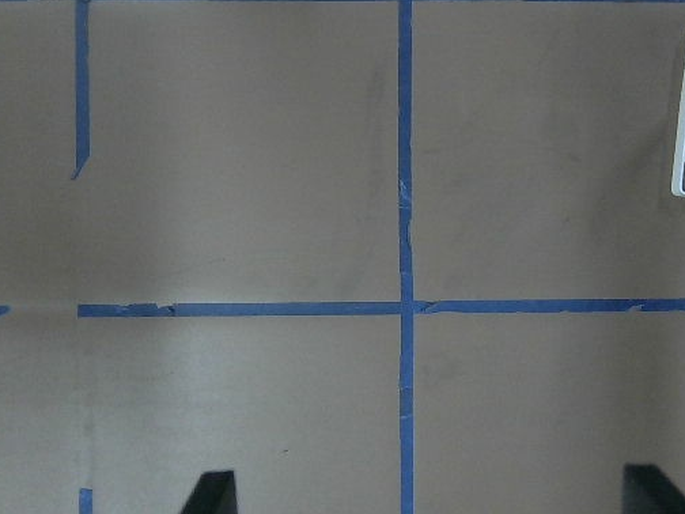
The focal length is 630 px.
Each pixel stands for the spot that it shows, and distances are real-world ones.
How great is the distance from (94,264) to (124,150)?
0.294 feet

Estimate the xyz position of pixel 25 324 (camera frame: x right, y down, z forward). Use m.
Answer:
(-0.240, 0.051, 0.494)

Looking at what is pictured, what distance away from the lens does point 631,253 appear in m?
0.479

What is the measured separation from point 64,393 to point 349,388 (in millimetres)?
218

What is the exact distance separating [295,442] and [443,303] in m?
0.157

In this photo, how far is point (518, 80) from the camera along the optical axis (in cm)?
47.7

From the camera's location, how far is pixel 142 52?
48.5 centimetres

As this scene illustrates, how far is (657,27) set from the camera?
472 mm

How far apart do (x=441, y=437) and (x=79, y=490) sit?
0.281m

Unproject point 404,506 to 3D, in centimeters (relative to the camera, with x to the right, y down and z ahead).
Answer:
(4.8, 19.4, 49.0)

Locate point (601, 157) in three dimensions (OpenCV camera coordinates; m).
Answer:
(0.200, -0.077, 0.477)

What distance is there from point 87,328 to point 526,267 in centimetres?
33.9

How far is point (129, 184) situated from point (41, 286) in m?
0.102

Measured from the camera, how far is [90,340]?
0.493m

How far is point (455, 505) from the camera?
1.605ft

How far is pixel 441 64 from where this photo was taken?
47.9 centimetres

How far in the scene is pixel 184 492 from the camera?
49.5 centimetres

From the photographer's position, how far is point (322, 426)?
19.30 inches
